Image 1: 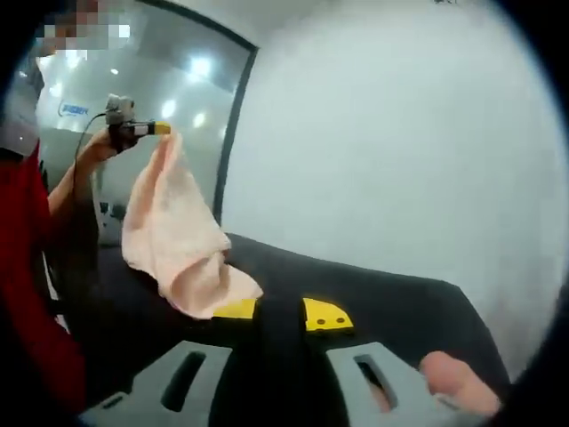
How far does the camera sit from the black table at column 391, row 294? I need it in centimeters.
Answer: 31.3 cm
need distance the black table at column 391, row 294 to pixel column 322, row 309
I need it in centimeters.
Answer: 31.9 cm
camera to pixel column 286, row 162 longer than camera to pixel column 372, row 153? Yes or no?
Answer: yes
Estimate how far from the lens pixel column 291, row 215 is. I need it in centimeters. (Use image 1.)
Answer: 81.1 cm
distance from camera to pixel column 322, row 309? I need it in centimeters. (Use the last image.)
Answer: 9.3 cm
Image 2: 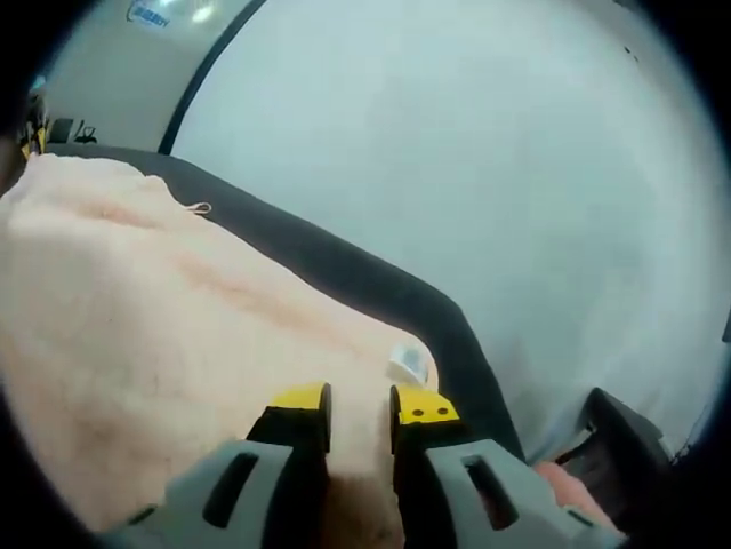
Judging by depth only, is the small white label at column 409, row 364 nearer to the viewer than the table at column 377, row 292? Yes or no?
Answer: yes
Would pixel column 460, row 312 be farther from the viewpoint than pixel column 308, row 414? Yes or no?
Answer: yes
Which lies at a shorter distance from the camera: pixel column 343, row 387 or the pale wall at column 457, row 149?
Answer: pixel column 343, row 387
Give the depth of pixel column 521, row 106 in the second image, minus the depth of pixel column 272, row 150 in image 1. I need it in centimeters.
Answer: -51.7 cm
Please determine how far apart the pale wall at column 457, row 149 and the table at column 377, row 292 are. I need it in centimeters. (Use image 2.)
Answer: 41.2 cm
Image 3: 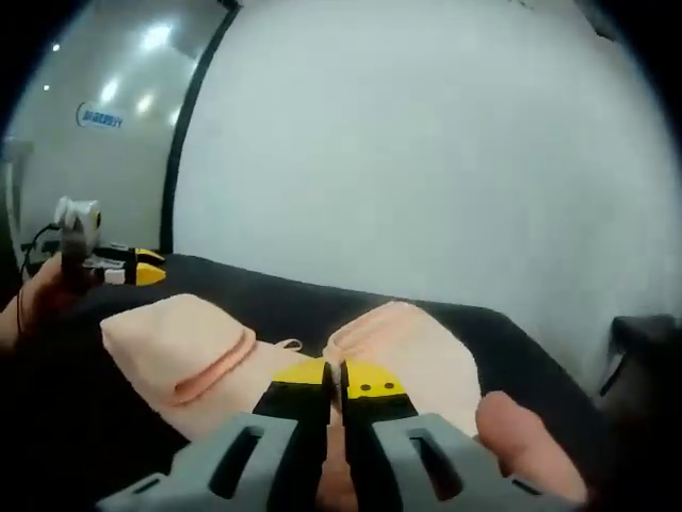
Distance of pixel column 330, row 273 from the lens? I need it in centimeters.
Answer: 62.0 cm
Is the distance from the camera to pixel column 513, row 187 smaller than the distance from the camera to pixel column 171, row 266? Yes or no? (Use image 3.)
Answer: yes
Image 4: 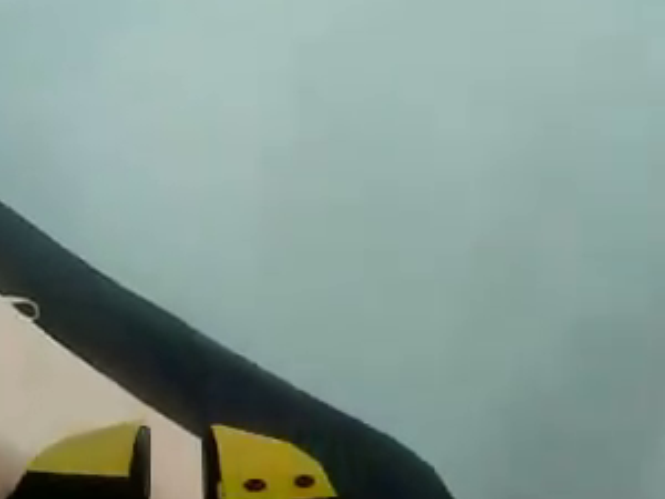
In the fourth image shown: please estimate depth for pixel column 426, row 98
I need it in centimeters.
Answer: 65.5 cm
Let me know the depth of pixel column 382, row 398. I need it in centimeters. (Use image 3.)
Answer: 7.0 cm
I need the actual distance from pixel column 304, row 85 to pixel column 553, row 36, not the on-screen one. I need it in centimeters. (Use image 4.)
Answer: 43.5 cm
